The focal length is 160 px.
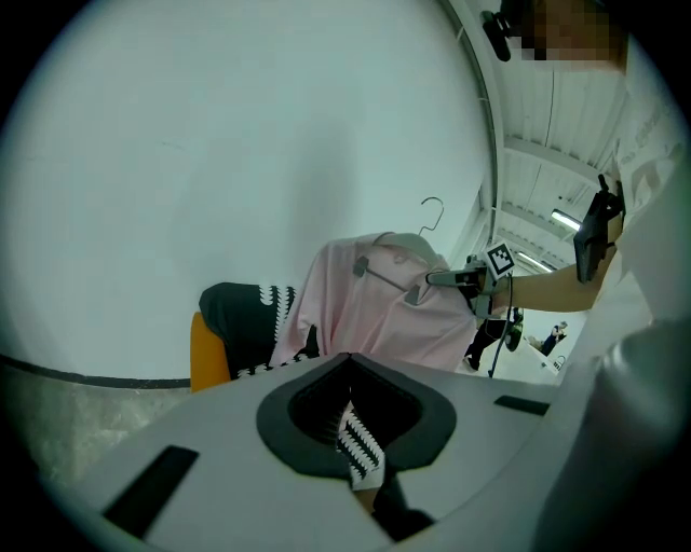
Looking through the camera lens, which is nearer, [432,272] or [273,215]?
[432,272]

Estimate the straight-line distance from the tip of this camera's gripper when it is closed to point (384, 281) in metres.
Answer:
0.24

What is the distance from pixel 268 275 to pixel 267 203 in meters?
0.26

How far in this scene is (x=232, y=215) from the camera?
41.1 cm

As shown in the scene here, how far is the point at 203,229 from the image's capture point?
1.223 feet

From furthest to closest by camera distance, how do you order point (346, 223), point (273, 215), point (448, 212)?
1. point (448, 212)
2. point (346, 223)
3. point (273, 215)

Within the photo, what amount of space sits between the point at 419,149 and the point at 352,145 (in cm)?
47.2

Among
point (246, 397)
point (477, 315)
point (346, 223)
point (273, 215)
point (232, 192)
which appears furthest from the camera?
point (346, 223)

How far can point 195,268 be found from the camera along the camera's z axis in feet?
1.31

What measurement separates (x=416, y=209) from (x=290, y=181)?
0.78 metres

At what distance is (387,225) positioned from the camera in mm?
846

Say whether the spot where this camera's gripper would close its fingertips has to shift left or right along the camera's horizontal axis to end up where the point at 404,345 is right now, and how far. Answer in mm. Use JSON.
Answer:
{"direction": "right", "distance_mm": 114}

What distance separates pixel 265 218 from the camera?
0.48 meters

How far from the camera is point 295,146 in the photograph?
42.3 cm

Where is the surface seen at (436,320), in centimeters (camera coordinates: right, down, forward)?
(19.8, 10.1, 32.5)

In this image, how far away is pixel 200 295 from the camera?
1.420 ft

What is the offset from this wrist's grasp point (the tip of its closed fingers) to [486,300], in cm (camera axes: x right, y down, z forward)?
(27.6, -0.2, 15.9)

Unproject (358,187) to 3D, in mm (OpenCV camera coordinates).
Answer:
(53, -368, 631)

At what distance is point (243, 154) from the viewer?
1.152 feet

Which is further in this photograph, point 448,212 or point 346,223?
point 448,212

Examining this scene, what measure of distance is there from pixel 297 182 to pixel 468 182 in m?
1.68

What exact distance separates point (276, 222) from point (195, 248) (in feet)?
0.88

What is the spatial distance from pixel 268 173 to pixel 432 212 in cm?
108.9

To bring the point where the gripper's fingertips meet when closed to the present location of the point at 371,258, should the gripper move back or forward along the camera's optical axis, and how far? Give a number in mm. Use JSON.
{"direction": "forward", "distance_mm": 237}

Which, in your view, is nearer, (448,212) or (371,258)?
(371,258)

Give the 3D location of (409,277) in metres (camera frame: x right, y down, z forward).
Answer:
(0.139, 0.006, 0.343)

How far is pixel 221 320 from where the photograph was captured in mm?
445
